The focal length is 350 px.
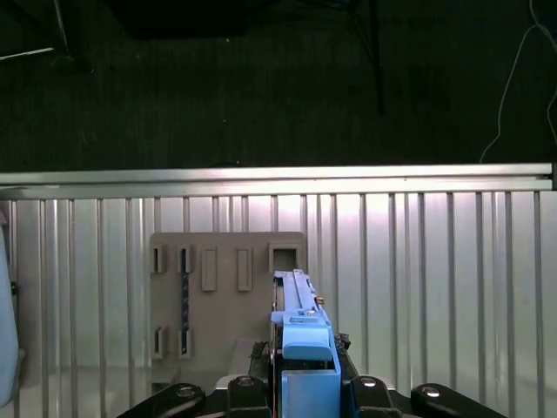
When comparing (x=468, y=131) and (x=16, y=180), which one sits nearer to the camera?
(x=16, y=180)

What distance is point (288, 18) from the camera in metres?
1.289

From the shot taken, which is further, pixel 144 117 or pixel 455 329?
pixel 144 117

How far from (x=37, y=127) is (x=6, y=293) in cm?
112.6

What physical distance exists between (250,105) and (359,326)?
3.332ft

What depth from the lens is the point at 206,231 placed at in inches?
18.20

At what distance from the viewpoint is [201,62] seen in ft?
4.231

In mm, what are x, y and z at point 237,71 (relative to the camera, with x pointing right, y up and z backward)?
(-156, 530, -1289)

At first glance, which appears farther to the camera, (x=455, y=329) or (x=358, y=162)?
(x=358, y=162)

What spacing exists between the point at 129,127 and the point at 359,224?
1.118m

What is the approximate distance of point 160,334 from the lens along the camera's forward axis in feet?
1.430

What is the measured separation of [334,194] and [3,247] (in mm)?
428

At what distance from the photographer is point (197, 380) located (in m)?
0.457

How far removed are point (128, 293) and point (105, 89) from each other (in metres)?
1.104

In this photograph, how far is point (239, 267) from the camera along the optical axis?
0.447 m

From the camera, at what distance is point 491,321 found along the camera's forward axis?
46.2 centimetres

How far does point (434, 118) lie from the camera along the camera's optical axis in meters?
1.284

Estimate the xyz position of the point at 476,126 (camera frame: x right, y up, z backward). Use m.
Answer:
(0.746, 0.325, -1.287)

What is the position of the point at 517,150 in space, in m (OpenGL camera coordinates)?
(0.905, 0.238, -1.291)

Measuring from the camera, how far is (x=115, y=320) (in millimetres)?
463

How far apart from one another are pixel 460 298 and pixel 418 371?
115 millimetres
